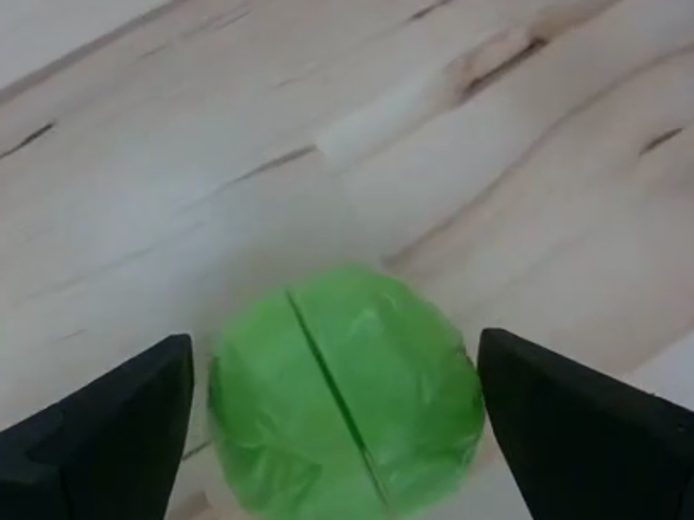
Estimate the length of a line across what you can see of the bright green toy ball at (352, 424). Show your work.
Real size ≈ 4.4 cm
Endpoints: (285, 290), (399, 518)
Size in the image = √((399 − 285)² + (518 − 290)²) = 255 px
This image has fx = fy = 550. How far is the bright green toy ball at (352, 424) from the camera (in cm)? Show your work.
Distance from the camera = focal length × real size ÷ size in the image = 550 × 4.4 ÷ 255 = 9.5 cm
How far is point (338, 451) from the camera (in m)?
0.089
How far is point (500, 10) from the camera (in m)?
0.133
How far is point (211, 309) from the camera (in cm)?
12.4
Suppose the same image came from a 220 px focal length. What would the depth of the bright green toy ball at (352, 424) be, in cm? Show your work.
Distance from the camera = focal length × real size ÷ size in the image = 220 × 4.4 ÷ 255 = 3.8 cm
